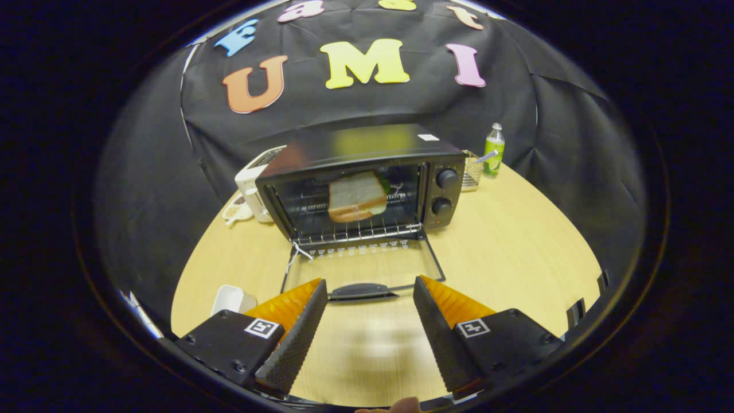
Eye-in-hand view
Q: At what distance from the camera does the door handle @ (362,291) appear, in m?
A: Approx. 0.256 m.
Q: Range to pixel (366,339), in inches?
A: Approx. 7.6 in.
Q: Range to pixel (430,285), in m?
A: Approx. 0.126 m.
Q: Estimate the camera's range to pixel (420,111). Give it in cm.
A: Approx. 61.8 cm.
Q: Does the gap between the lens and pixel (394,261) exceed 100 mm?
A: Yes.
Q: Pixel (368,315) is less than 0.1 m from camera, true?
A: No.
